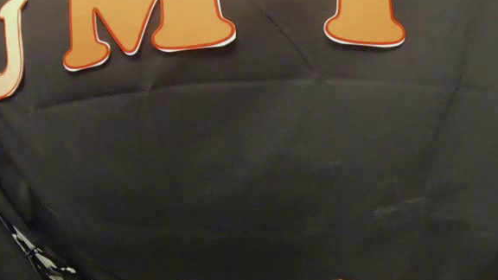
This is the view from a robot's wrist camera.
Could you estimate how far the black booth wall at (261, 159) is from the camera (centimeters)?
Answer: 56.9
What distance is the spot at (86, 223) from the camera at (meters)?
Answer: 0.771
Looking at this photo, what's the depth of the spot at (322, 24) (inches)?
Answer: 18.2
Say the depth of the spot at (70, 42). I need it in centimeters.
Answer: 50.6
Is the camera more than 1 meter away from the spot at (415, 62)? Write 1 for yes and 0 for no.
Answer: 0
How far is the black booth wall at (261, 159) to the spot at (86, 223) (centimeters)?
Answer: 64.0
